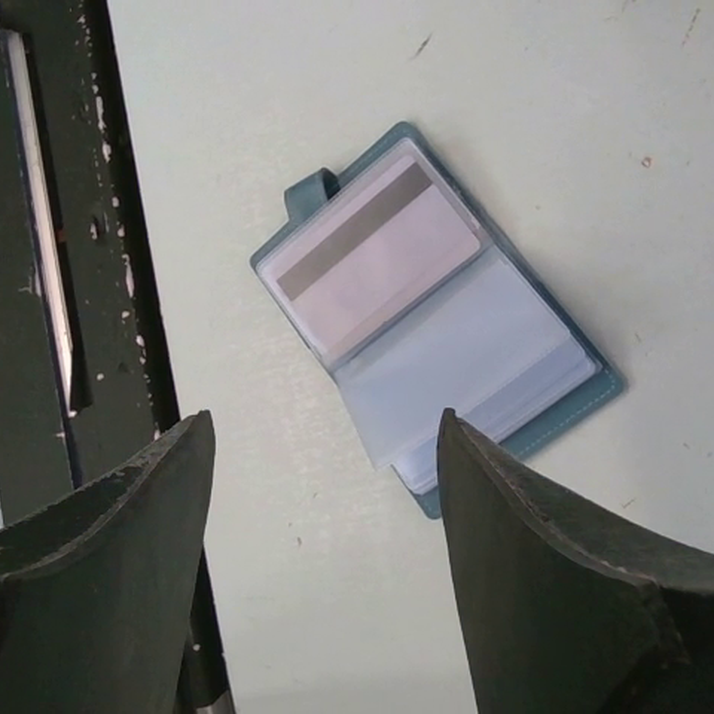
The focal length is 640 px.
the card holder at 432,323 lateral position vs fingertips = right: 5 cm
the card holder at 432,323 forward offset from fingertips along the gripper's axis = 11 cm
